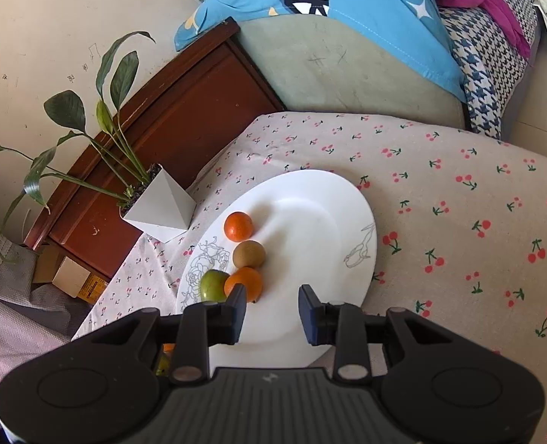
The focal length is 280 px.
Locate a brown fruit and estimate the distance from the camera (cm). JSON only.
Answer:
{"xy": [249, 254], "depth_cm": 23.4}

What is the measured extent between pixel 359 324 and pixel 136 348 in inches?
2.55

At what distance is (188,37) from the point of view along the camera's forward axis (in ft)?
1.689

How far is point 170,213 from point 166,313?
0.138m

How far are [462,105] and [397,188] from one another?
0.572ft

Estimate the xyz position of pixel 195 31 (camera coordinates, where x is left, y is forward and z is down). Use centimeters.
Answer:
(15.9, 46.9, -39.3)

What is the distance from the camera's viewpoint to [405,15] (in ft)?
0.610

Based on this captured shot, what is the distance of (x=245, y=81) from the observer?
439mm

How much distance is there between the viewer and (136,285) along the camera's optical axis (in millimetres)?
381

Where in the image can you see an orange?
(244, 279)

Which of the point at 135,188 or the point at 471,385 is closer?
the point at 471,385

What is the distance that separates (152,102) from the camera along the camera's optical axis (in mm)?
362

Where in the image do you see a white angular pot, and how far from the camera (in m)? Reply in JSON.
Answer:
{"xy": [159, 212], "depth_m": 0.355}

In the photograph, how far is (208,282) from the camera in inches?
8.51

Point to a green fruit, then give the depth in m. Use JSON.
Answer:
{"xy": [212, 285], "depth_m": 0.215}

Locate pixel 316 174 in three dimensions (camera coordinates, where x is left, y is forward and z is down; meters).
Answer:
(-0.040, 0.260, -0.044)

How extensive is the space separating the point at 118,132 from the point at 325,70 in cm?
28.4

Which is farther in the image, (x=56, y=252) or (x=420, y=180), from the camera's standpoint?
(x=56, y=252)

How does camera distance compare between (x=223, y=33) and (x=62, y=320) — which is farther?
(x=62, y=320)

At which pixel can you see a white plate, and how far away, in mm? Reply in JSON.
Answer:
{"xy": [323, 205], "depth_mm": 241}

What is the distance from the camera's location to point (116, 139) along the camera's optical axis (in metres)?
0.316

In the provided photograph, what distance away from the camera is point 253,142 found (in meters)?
0.424
